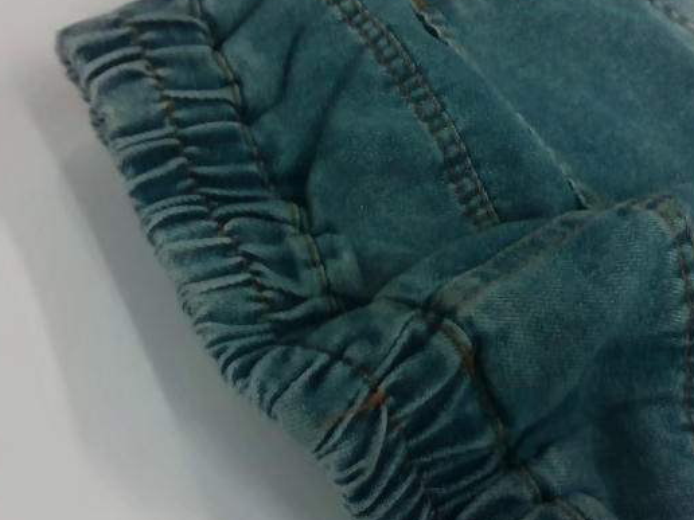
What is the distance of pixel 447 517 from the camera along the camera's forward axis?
0.198 meters

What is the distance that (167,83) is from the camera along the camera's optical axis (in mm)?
229

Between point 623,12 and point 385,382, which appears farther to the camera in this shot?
point 623,12

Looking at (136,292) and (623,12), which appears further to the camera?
(623,12)

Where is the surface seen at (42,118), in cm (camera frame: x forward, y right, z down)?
(23.8, -8.7, -4.0)

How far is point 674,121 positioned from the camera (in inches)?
11.77

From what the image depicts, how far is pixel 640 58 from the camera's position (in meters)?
0.308

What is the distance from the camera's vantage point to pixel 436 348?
201 mm

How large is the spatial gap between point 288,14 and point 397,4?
4.1 cm

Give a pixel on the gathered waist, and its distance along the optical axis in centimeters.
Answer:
(234, 269), 20.6 centimeters

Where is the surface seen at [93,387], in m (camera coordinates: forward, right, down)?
(0.204, -0.063, 0.032)

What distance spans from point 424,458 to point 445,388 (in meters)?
0.018

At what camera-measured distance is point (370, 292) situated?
0.223 metres

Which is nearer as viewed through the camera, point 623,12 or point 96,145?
point 96,145

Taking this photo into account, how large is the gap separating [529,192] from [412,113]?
43mm

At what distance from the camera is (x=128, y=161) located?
215 mm

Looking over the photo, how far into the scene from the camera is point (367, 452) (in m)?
0.192
